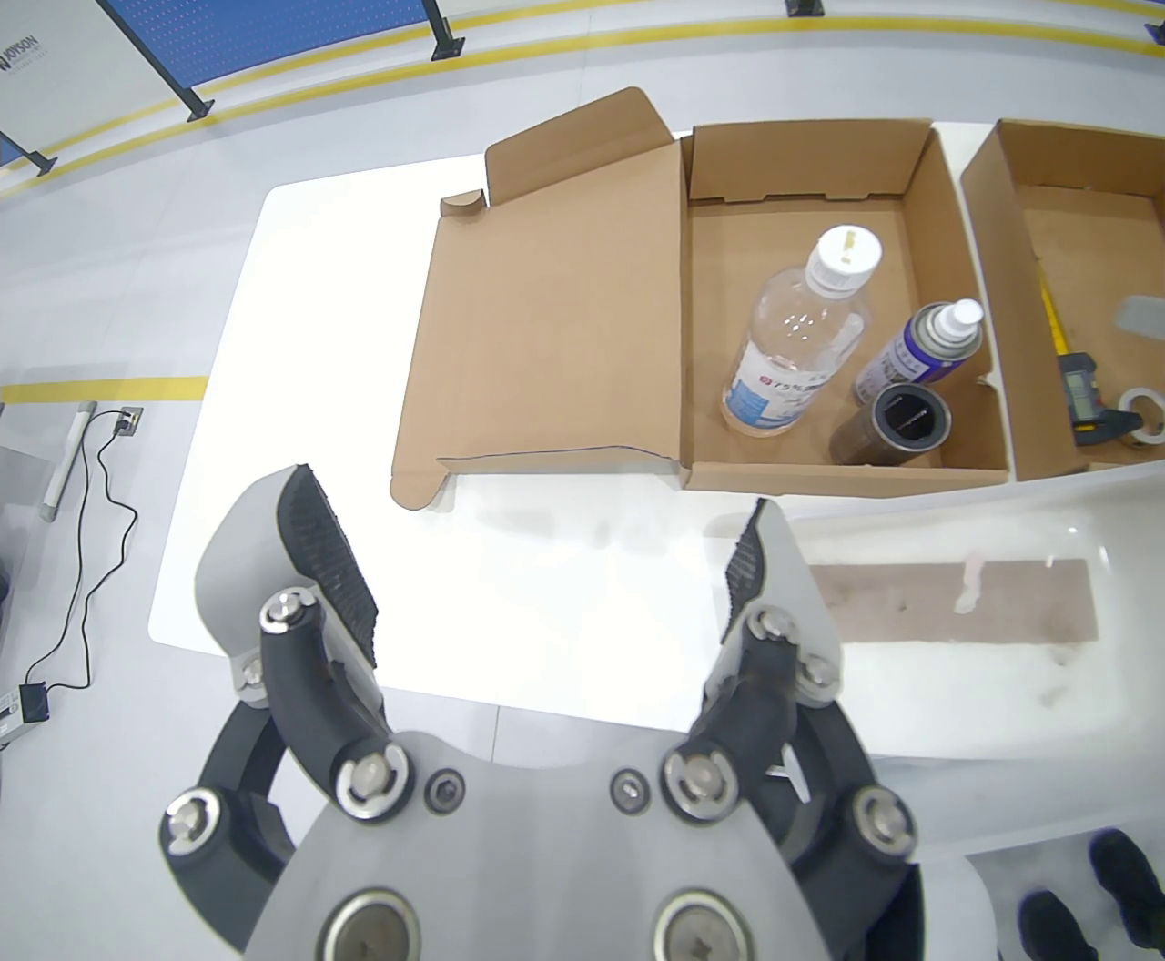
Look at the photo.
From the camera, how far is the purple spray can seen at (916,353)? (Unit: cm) about 27.9 centimetres
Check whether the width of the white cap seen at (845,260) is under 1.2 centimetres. no
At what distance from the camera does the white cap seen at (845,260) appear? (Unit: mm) about 202 millimetres
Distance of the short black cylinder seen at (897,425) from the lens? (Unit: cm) about 29.9 centimetres
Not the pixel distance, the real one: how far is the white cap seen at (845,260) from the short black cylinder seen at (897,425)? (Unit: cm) about 15.7 centimetres
